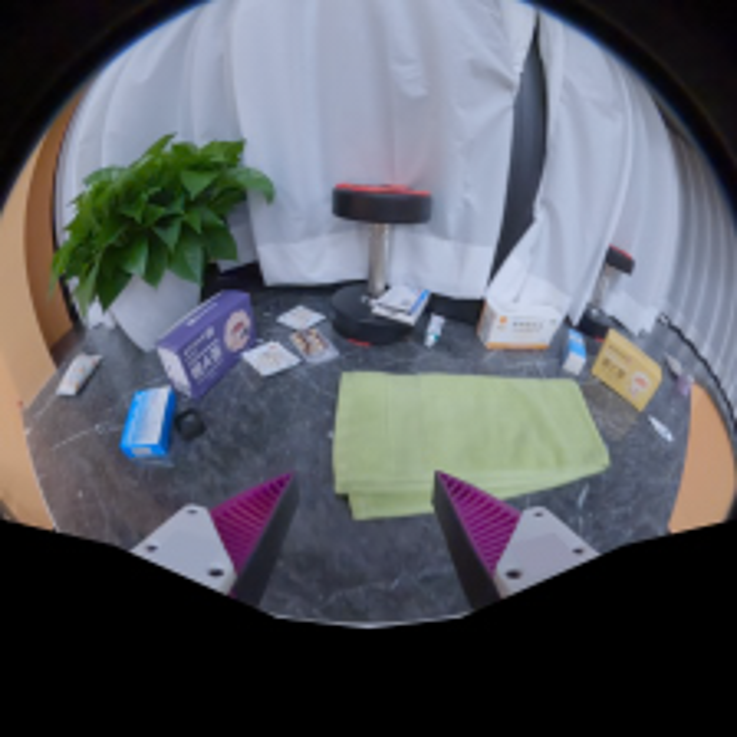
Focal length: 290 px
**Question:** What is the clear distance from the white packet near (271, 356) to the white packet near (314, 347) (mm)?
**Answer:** 19

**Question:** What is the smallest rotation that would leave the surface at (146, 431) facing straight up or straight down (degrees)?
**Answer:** 1

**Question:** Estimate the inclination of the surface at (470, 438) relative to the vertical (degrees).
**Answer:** 88

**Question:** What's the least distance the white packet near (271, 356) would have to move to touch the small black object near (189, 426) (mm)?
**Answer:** 124

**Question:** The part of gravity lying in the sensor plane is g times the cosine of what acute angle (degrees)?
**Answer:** 40

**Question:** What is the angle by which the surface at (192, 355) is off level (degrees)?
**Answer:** 87

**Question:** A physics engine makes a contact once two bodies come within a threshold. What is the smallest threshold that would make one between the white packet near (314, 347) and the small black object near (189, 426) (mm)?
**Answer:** 199

